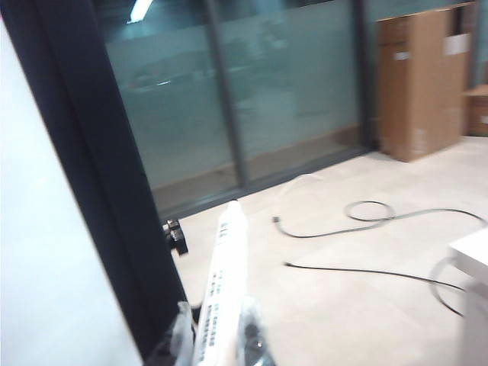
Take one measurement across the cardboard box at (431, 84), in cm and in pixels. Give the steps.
Real size ≈ 59.1 cm
Opposite edges: (377, 84), (464, 84)
Size in the image = 464 - 377 = 87 px
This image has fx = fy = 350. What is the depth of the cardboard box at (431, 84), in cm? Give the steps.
Depth = focal length * real size / size in the image = 350 * 59.1 / 87 = 237.8 cm
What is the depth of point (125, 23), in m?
1.842
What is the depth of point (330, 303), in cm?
136.0
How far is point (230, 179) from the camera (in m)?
2.367
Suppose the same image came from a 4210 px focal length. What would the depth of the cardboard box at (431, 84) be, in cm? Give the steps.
Depth = focal length * real size / size in the image = 4210 * 59.1 / 87 = 2859.9 cm
